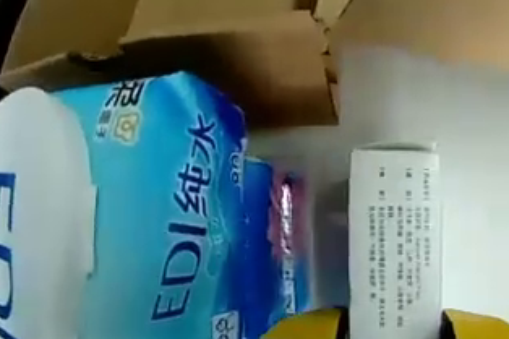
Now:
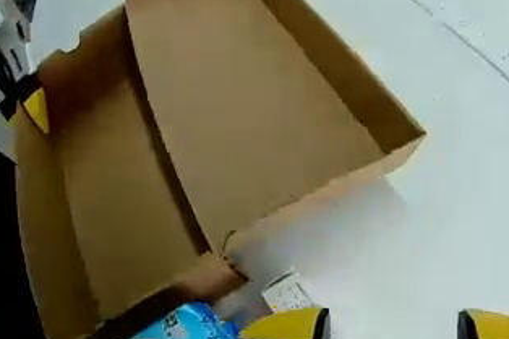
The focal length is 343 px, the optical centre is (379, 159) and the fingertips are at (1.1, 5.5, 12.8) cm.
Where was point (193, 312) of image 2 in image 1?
[191, 102]
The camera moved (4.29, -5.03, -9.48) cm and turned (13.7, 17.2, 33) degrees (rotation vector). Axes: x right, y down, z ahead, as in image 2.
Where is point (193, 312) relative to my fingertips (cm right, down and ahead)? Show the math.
In image 1: (191, 102)
Lens distortion: too large to triangulate
Depth ≈ 14.2 cm
Right of the camera ≈ -9.4 cm
Down from the camera ≈ 7.7 cm
From the fingertips = (right, down, depth) − fingertips = (-9.4, 7.7, 14.2) − (1.1, 5.5, 12.8) = (-10.5, 2.2, 1.4) cm
Is that point where the fingertips would close? no
